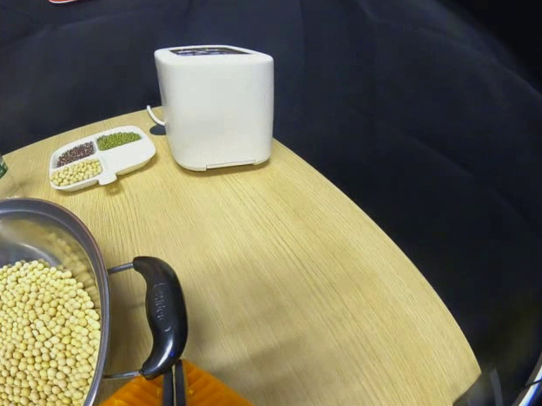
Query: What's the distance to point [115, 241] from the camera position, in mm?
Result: 231 millimetres or so.
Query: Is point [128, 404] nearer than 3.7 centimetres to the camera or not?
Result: no
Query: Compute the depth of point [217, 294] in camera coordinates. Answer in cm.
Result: I'd estimate 19.8 centimetres.
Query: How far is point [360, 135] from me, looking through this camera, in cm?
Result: 70.8 centimetres from the camera.
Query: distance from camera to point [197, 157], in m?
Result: Estimated at 0.309 metres.
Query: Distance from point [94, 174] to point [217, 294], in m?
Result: About 0.233 metres.
